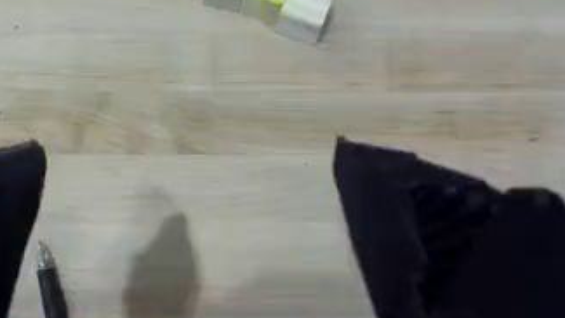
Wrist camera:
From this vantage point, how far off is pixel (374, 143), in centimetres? Along the camera's viewing axis, pixel (374, 143) is 44.7 centimetres out.
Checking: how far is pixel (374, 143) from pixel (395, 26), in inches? Measured point to point, pixel (374, 143) and pixel (395, 26) are 3.6 inches apart.
